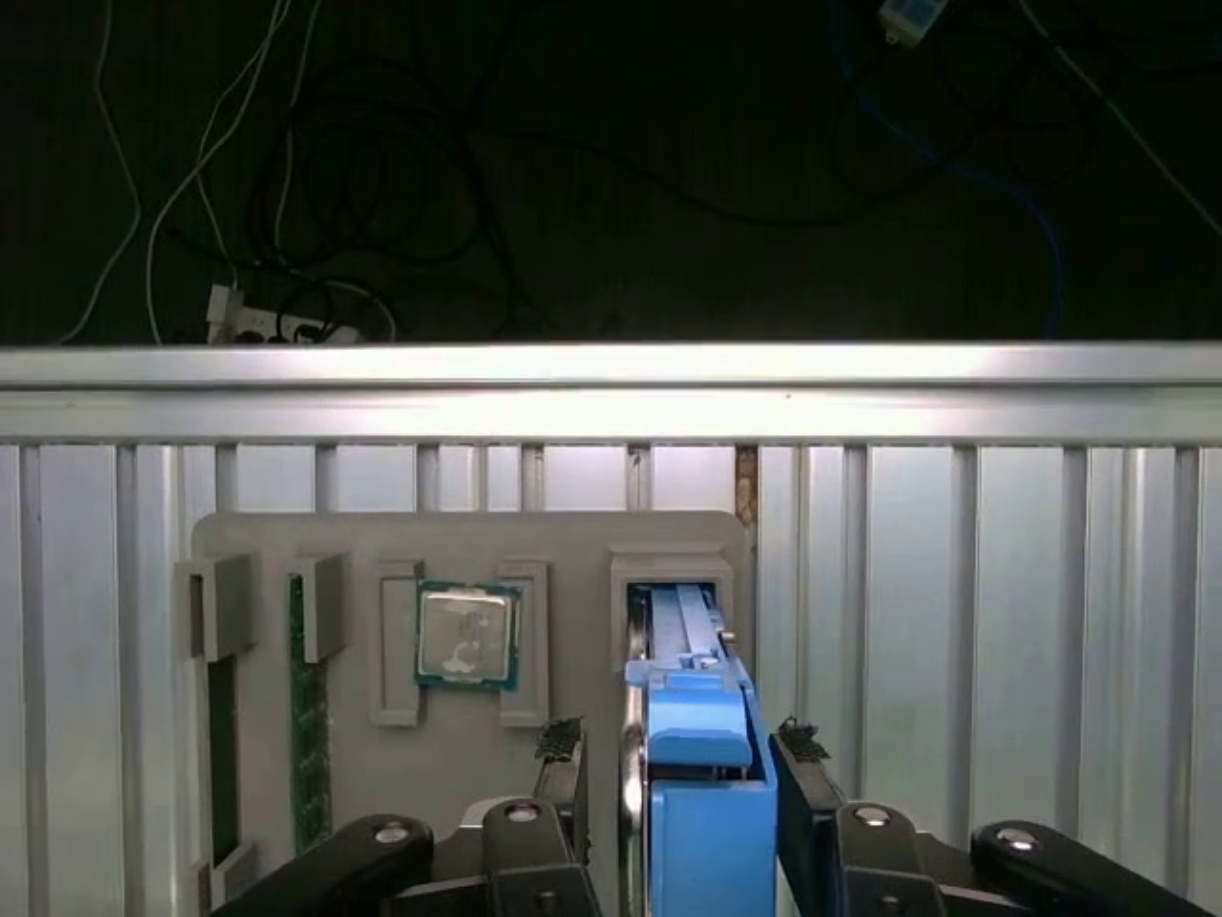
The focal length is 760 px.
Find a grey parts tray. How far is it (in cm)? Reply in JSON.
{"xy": [459, 556], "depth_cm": 27.5}
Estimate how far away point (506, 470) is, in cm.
28.4
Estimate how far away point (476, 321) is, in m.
1.133
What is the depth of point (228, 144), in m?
1.146
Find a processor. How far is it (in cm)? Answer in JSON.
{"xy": [470, 637], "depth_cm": 26.6}
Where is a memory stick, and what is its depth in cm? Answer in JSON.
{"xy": [308, 707], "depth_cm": 26.7}
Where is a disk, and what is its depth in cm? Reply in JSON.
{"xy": [701, 763], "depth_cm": 12.4}
